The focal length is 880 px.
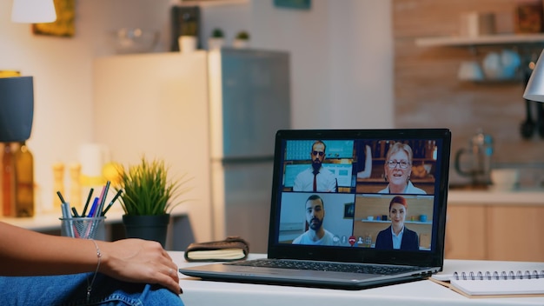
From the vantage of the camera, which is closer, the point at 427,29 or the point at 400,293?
the point at 400,293

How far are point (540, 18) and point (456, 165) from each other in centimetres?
88

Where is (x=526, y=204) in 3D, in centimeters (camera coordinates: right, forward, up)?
(121, 416, -25)

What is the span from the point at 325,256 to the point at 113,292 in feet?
1.77

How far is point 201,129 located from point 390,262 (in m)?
2.59

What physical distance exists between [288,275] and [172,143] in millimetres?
2793

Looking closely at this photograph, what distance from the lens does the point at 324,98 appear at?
5223mm

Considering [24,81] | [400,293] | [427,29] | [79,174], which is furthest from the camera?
[427,29]

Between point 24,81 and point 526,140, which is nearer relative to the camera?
point 24,81

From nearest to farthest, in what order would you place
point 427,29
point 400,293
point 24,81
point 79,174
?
point 400,293 < point 24,81 < point 79,174 < point 427,29

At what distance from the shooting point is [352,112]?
5211 mm

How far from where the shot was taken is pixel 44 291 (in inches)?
60.2

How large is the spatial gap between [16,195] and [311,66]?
2.04 m

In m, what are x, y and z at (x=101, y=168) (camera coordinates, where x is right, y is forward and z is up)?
(-0.82, 4.19, -0.07)

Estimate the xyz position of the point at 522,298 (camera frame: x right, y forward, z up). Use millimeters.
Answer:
(417, 1454, -242)

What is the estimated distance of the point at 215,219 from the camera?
14.1 feet

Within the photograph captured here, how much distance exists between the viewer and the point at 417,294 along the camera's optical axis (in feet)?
4.92

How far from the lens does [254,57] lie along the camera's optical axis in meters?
4.45

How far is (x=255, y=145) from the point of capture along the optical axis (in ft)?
14.7

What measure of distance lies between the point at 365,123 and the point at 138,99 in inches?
55.4

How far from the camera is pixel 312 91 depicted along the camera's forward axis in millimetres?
5160

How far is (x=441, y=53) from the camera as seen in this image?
16.1 ft

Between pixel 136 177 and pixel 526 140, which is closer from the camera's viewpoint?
pixel 136 177
